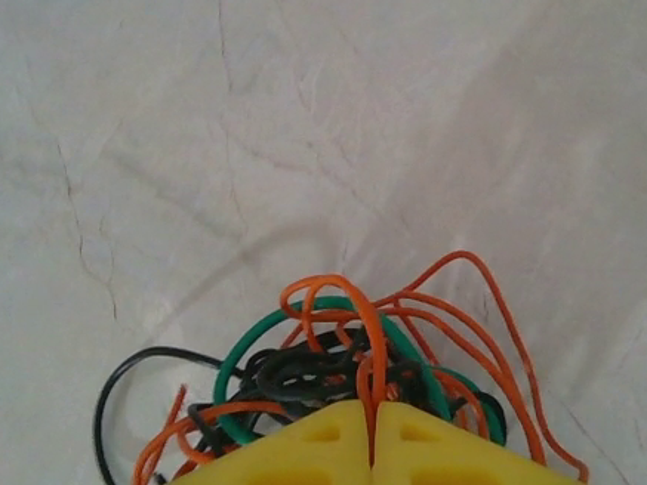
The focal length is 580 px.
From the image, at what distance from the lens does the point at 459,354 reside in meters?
0.153

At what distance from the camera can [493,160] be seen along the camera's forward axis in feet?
0.537

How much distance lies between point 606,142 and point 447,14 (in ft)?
0.214

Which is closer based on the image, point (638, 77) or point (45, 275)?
point (638, 77)

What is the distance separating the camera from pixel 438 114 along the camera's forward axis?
0.566 feet

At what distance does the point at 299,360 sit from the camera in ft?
0.438

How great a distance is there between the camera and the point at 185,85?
0.205 meters

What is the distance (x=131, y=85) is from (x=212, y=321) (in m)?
0.095

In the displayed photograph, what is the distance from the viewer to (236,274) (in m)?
0.179

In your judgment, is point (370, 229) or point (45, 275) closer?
point (370, 229)

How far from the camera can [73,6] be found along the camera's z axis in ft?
0.765

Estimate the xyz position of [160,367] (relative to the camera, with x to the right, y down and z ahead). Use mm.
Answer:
(-48, 37, 179)

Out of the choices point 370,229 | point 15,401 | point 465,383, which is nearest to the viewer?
point 465,383

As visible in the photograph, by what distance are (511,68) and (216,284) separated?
0.362 feet

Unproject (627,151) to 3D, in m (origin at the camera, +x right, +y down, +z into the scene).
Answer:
(0.083, -0.025, 0.152)

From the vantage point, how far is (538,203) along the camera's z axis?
156mm

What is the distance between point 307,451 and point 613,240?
110 mm

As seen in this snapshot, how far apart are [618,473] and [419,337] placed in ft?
0.185

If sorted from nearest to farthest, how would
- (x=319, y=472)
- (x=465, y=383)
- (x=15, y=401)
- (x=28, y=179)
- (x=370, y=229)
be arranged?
(x=319, y=472) → (x=465, y=383) → (x=370, y=229) → (x=15, y=401) → (x=28, y=179)

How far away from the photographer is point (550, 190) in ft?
0.513

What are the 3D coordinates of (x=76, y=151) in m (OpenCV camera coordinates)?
(-0.088, -0.033, 0.212)

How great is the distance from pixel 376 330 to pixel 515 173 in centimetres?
7.3

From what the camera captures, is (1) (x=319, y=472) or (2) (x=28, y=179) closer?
(1) (x=319, y=472)
